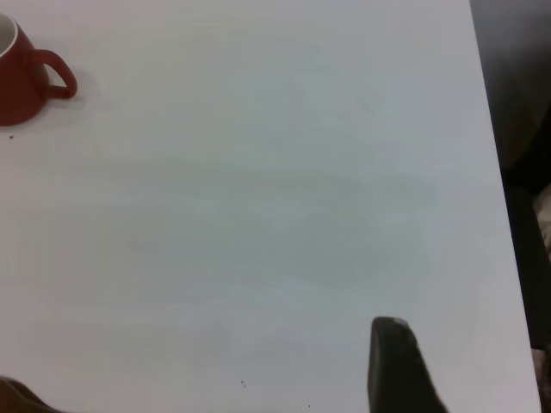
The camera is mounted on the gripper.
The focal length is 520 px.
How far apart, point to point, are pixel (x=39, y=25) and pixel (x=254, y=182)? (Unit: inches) approx 13.0 inches
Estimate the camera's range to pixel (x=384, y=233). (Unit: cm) 51.9 centimetres, roughly.
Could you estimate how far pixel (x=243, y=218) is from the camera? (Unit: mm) The depth is 519 millimetres.
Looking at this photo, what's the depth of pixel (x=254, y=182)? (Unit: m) Approximately 0.538 metres.
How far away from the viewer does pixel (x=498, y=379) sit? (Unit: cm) The camera is 45.9 centimetres from pixel (x=498, y=379).
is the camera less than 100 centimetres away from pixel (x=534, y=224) yep
